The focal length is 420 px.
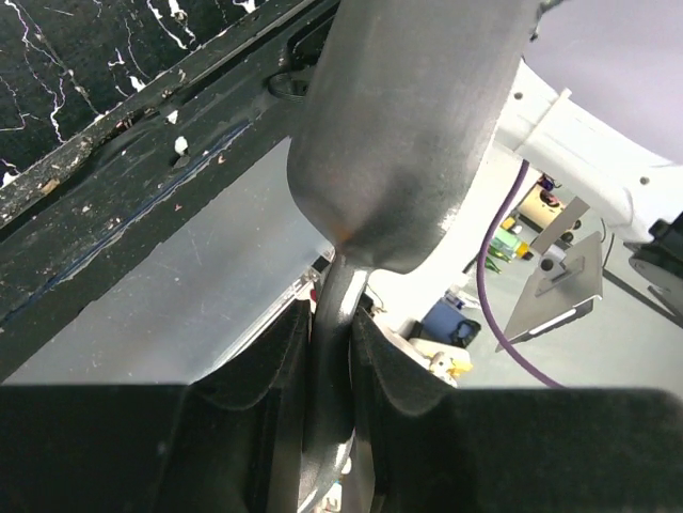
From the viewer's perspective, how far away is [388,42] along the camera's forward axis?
9.8cm

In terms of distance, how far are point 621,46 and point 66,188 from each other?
26.48 inches

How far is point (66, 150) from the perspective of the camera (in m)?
0.275

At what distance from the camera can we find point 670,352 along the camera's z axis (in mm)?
2562

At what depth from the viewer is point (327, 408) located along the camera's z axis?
11.4 centimetres

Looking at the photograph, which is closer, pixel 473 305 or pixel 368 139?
pixel 368 139

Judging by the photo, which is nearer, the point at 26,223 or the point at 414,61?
the point at 414,61

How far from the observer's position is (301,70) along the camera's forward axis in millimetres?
401

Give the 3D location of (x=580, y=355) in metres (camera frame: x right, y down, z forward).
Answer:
(1.571, 0.607, 2.640)

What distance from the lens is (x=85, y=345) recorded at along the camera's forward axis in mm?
423

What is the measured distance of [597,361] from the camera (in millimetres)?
2617

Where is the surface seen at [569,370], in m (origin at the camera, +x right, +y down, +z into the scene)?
(1.506, 0.704, 2.646)

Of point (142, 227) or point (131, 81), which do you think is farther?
point (142, 227)

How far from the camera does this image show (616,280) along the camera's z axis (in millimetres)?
2641

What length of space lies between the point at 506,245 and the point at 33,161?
2.715 m

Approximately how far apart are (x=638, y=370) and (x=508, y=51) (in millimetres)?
3179

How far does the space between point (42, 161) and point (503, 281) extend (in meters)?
2.742
